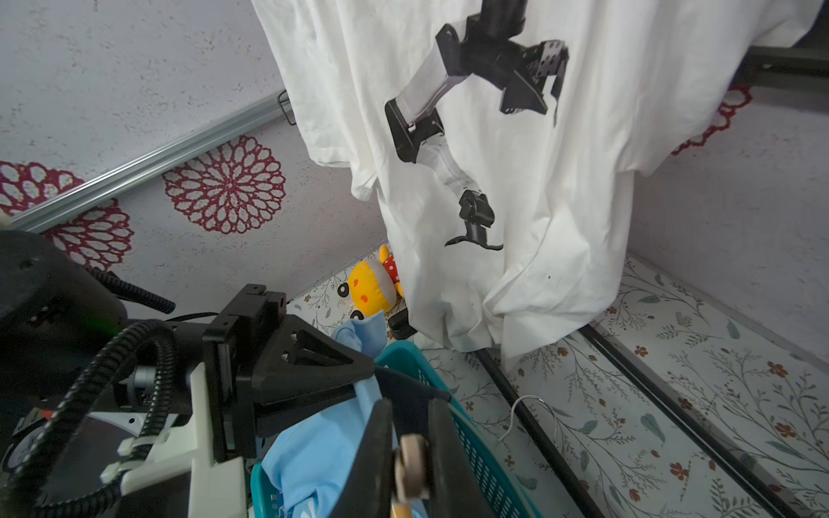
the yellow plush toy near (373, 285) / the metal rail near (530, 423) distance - 33.5 cm
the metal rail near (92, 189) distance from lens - 46.4 cm
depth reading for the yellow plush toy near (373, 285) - 57.0 cm
